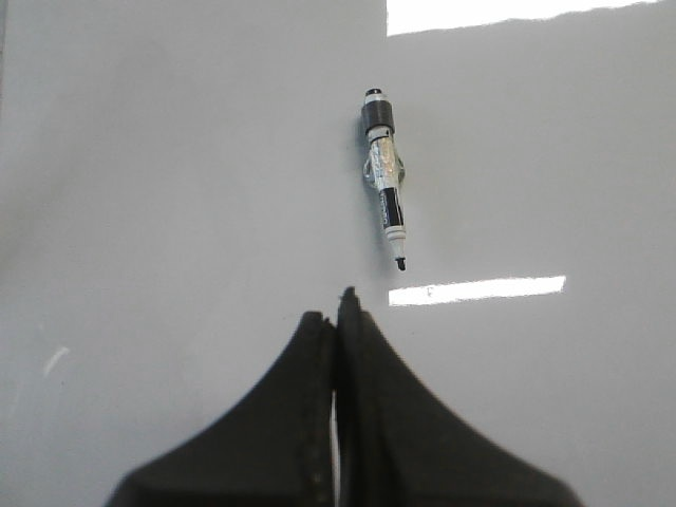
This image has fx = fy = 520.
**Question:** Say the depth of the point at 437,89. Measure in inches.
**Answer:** 16.1 in.

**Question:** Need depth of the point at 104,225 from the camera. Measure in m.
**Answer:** 0.395 m.

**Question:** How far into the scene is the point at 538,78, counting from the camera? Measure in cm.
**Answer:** 40.6 cm.

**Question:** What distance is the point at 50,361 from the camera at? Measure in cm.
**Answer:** 37.3 cm.

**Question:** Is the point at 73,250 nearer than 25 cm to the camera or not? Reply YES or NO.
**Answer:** NO.

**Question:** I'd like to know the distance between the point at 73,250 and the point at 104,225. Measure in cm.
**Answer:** 2.9 cm.

